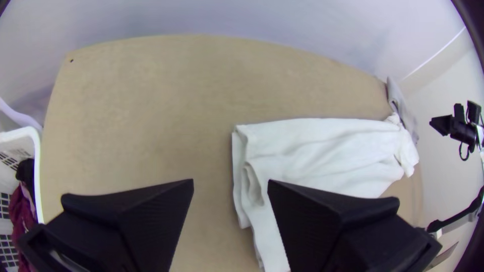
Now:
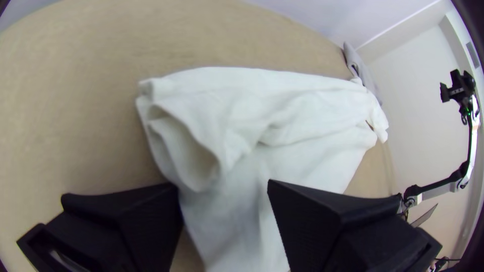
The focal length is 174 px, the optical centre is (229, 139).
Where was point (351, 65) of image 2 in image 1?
[391, 101]
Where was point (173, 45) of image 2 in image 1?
[252, 100]
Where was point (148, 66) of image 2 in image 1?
[237, 115]
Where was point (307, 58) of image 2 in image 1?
[348, 102]
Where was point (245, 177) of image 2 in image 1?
hidden
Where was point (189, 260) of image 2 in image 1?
[248, 234]
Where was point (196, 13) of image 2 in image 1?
[266, 70]
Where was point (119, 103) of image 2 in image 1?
[221, 138]
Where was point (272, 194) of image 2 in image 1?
on the gripper
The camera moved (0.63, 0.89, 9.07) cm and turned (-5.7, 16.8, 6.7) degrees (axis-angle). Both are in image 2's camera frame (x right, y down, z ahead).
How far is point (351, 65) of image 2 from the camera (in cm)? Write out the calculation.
In image 1: (391, 101)
Lens distortion: too large to triangulate
Depth by eye ≈ 45.8 cm
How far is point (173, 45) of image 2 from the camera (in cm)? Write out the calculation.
In image 1: (252, 100)
Lens distortion: too large to triangulate
Depth by eye ≈ 13.4 cm
